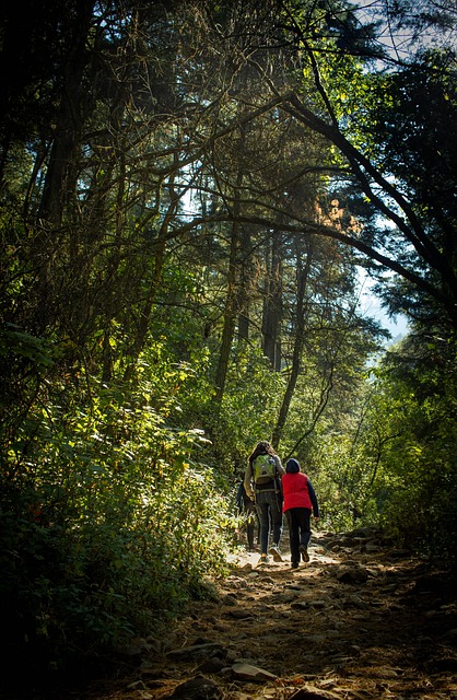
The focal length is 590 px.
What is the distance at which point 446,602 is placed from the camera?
610 centimetres

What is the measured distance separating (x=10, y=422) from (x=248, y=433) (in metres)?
12.0

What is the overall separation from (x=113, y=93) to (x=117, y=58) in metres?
1.78

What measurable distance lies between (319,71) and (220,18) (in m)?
1.92

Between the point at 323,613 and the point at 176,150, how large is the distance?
626 centimetres

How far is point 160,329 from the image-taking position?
13.5m

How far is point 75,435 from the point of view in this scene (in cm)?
651

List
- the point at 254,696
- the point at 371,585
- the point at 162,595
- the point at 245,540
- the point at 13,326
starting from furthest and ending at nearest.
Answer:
the point at 245,540 → the point at 371,585 → the point at 162,595 → the point at 13,326 → the point at 254,696

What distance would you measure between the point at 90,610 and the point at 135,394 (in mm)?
4098

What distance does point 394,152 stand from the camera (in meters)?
10.1

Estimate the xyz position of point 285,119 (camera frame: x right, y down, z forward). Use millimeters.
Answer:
(1023, -4102, 10508)

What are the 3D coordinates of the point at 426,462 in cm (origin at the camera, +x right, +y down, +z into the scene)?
(308, 174, 916)

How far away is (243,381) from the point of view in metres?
20.2

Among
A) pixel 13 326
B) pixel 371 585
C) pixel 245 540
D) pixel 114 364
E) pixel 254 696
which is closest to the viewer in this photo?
pixel 254 696

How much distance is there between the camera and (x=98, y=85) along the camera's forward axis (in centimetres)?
962

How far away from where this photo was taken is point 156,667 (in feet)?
13.8

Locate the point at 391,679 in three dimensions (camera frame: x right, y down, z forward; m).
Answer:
(1.03, 2.08, 3.72)

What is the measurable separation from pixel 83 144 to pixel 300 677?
352 inches

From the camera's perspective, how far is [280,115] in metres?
11.0

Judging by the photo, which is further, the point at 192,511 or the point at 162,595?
the point at 192,511

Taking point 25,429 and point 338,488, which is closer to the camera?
point 25,429

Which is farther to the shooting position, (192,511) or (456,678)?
(192,511)

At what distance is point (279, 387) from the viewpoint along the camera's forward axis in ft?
69.7
